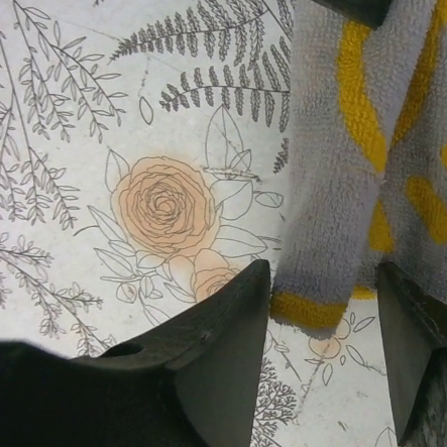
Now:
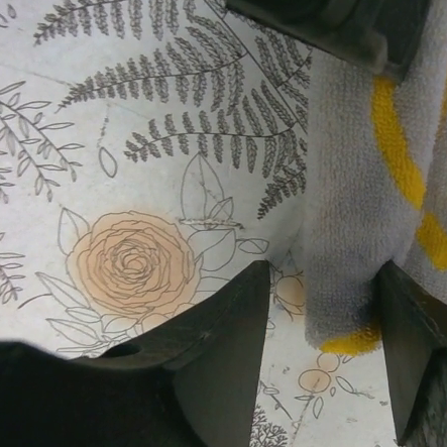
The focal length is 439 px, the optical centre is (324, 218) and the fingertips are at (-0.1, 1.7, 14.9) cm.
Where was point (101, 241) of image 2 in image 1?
[138, 182]
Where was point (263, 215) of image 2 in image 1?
[279, 169]
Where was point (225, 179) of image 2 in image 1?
[245, 131]
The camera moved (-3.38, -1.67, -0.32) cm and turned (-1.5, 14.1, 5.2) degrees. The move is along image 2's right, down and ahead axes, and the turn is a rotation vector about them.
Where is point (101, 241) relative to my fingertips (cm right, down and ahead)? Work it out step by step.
In image 1: (138, 182)
Lens distortion: small
With the camera's turn undone = (138, 182) rotated by (1.5, -14.1, -5.2) degrees = (-12, 189)
Disparity in x = -12 − 101 = -113 px
Pixels from centre = -12 − 324 = -336 px
Depth = (focal length × move right − pixels from centre × move ahead) ÷ disparity = (439 × (-3.38) − (-336) × (-0.32)) ÷ (-113) = (-1483.82 − 107.52) ÷ (-113) = -1591.34 ÷ (-113) = 14.1 cm
Right of the camera = (x − centre x) × depth ÷ focal length = (101 − 324) × 14.1 ÷ 439 = -7.2 cm
Down from the camera = (y − centre y) × depth ÷ focal length = (241 − 218) × 14.1 ÷ 439 = 0.7 cm
Offset = (right, down, depth) − fingertips = (-7.2, 0.7, 14.1) − (-0.1, 1.7, 14.9) = (-7.1, -1.0, -0.8) cm
If I closed now, would that point be between the fingertips? no
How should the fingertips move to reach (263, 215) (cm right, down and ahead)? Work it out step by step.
In image 1: (279, 169)
Lens distortion: small
With the camera's turn undone = (279, 169) rotated by (1.5, -14.1, -5.2) degrees = (159, 164)
Disparity in x = 159 − 263 = -104 px
Pixels from centre = 159 − 324 = -165 px
Depth = (focal length × move right − pixels from centre × move ahead) ÷ disparity = (439 × (-3.38) − (-165) × (-0.32)) ÷ (-104) = (-1483.82 − 52.8) ÷ (-104) = -1536.62 ÷ (-104) = 14.8 cm
Right of the camera = (x − centre x) × depth ÷ focal length = (263 − 324) × 14.8 ÷ 439 = -2.1 cm
Down from the camera = (y − centre y) × depth ÷ focal length = (215 − 218) × 14.8 ÷ 439 = -0.1 cm
Offset = (right, down, depth) − fingertips = (-2.1, -0.1, 14.8) − (-0.1, 1.7, 14.9) = (-2.0, -1.8, -0.1) cm
If I closed now, would that point be between the fingertips? maybe
